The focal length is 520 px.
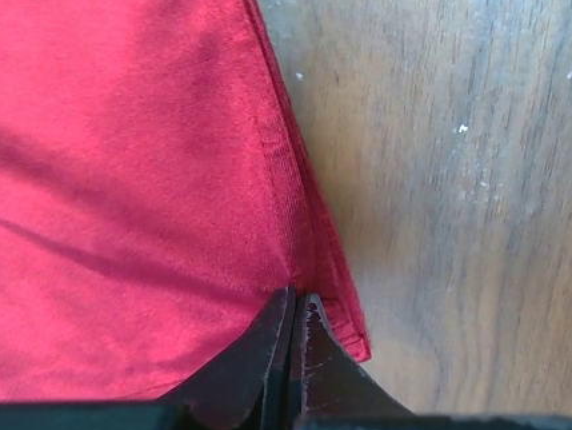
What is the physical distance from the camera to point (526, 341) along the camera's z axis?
0.162 meters

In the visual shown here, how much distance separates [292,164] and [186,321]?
62 millimetres

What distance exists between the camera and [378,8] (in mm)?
134

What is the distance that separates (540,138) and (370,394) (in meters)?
0.098

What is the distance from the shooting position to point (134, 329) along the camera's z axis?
17.2 cm

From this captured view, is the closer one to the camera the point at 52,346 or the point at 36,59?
the point at 36,59

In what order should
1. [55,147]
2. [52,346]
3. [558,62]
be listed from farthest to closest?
[52,346], [55,147], [558,62]

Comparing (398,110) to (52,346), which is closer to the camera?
(398,110)

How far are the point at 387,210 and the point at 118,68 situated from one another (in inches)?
3.34

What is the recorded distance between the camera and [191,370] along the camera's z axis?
175mm

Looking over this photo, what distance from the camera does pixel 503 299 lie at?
0.158 metres

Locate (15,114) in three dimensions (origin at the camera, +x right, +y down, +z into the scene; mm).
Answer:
(-76, -28, 151)

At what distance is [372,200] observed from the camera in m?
0.152

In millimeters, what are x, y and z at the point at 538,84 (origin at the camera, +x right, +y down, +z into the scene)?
(68, -35, 134)

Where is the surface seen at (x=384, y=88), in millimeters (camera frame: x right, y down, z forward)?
(27, -34, 141)

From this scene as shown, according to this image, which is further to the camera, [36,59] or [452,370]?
[452,370]

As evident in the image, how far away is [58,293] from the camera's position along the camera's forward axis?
0.561 ft

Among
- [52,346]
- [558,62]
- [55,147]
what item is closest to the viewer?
[558,62]

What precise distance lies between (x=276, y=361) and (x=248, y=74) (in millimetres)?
80

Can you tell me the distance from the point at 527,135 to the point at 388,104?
40 mm

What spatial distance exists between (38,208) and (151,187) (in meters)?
0.036

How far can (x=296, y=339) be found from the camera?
4.10 inches

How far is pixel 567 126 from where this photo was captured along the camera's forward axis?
5.40 inches
